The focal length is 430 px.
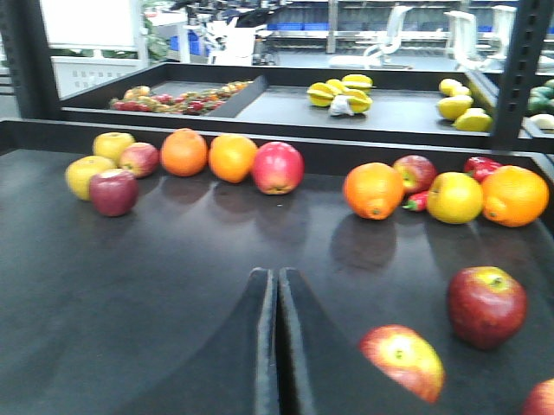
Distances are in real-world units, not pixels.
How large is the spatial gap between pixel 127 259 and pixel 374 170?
403mm

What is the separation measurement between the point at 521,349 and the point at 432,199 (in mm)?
288

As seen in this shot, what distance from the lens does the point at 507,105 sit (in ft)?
2.602

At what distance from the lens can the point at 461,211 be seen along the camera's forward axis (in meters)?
0.670

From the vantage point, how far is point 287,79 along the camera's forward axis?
1.691 m

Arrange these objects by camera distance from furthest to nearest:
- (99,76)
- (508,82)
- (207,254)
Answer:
(99,76), (508,82), (207,254)

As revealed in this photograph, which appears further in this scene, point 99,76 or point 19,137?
point 99,76

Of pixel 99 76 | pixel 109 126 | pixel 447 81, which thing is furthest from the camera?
pixel 99 76

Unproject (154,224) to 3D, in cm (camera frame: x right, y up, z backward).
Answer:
(-19.9, -5.0, -71.2)

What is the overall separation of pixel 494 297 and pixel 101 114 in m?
0.990

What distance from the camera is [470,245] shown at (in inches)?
25.64

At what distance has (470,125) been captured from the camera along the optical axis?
1094mm

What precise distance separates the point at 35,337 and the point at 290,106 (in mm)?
1092

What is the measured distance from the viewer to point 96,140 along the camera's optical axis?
91.9 centimetres

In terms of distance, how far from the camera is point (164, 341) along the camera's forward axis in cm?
47.3

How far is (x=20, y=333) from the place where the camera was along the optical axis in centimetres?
48.3

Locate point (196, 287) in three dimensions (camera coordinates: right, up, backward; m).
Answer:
(-0.101, -0.121, -0.557)

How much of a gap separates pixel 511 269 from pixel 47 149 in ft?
3.294

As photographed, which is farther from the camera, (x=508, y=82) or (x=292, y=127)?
(x=292, y=127)

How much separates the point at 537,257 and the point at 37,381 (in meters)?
0.647

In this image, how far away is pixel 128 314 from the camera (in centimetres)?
51.2

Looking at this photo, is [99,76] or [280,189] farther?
[99,76]

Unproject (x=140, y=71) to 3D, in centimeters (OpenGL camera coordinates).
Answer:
(-50.4, 46.4, -162.2)
